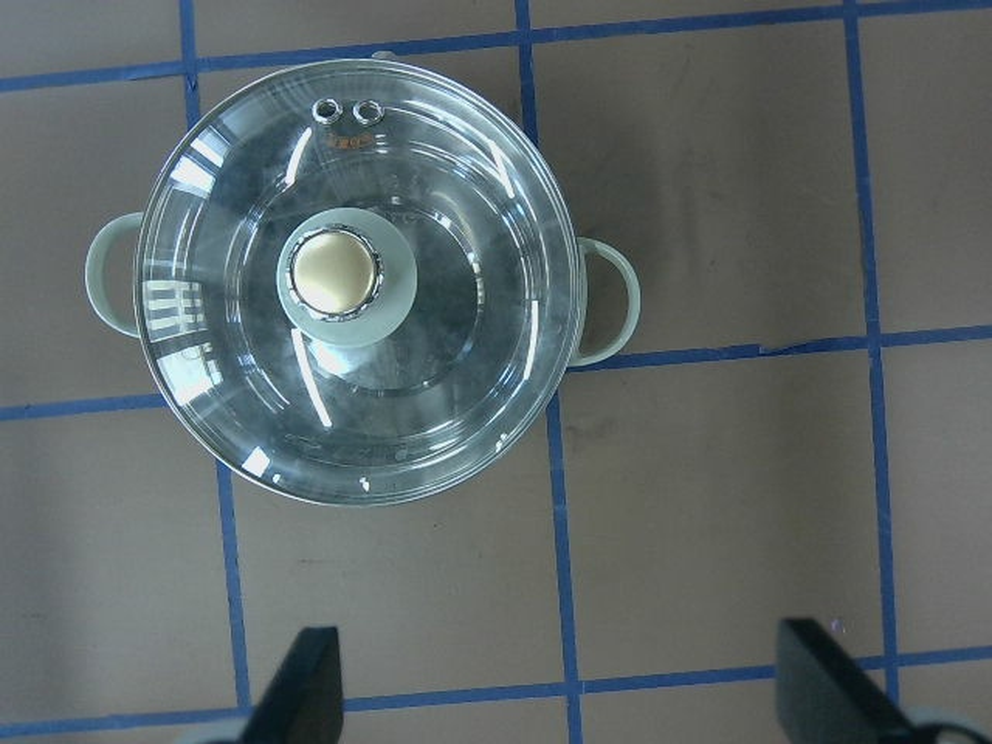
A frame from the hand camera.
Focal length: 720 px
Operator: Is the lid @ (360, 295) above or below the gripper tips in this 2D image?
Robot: Above.
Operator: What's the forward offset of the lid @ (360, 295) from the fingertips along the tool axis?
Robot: 173 millimeters.
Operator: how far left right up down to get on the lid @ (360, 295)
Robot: Left by 76 millimeters, up by 78 millimeters.
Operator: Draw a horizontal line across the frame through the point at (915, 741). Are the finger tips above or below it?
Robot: Above.
